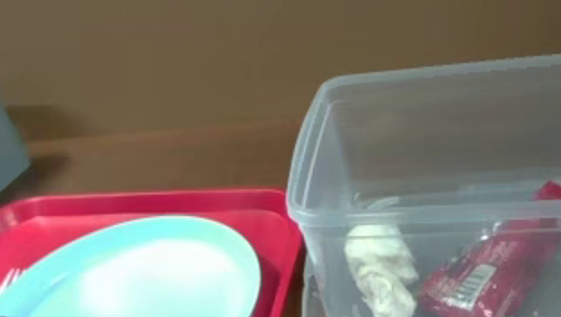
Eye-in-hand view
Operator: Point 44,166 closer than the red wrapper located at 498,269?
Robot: No.
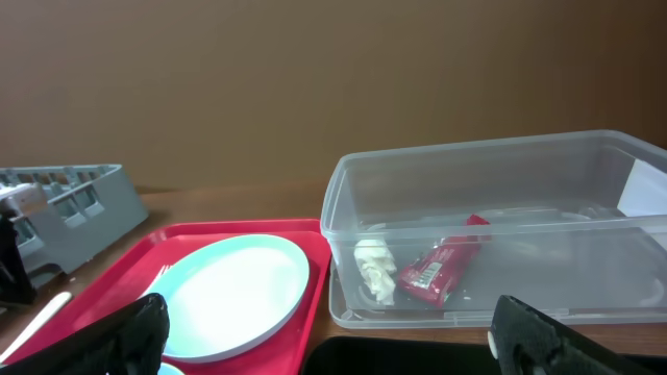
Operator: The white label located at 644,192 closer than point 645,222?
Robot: No.
